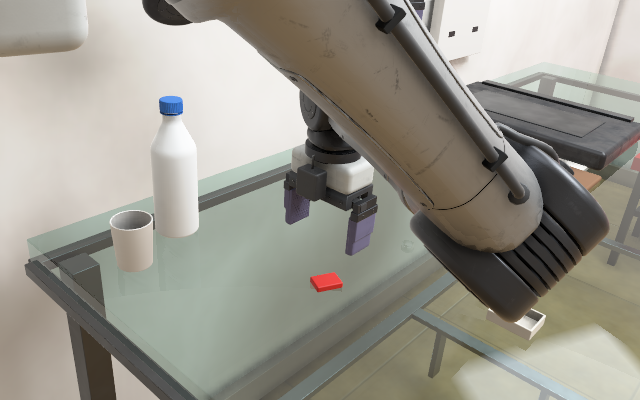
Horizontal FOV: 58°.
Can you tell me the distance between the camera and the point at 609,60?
9.884 feet

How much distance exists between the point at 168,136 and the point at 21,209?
0.314m

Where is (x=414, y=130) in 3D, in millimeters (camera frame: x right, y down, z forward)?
(46, -34, 284)

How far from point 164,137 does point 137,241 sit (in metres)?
0.151

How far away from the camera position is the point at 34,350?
104.9cm

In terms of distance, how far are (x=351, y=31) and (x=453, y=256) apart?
17.3 cm

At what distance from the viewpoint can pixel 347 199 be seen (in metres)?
0.683

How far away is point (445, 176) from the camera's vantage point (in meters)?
0.308

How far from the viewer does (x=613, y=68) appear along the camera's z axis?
3.011m

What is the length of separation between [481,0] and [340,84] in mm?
1652

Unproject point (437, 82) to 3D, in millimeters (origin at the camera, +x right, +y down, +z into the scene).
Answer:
(54, -54, 268)

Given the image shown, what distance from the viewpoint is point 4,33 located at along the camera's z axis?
30.7cm

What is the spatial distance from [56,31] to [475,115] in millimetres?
234

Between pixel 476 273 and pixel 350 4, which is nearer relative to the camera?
pixel 350 4

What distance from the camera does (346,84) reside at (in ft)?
0.847

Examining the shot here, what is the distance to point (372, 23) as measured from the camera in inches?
9.64

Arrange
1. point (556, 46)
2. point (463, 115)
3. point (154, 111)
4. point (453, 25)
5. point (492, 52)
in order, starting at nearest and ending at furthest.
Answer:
point (463, 115)
point (154, 111)
point (453, 25)
point (492, 52)
point (556, 46)

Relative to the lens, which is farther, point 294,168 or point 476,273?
point 294,168

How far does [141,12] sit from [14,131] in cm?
28.2

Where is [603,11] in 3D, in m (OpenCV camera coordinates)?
(1.356, -0.901, 2.772)

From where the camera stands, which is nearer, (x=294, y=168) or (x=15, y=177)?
(x=294, y=168)

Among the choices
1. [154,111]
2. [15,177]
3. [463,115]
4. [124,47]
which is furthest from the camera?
[154,111]

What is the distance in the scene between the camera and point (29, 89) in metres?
0.879
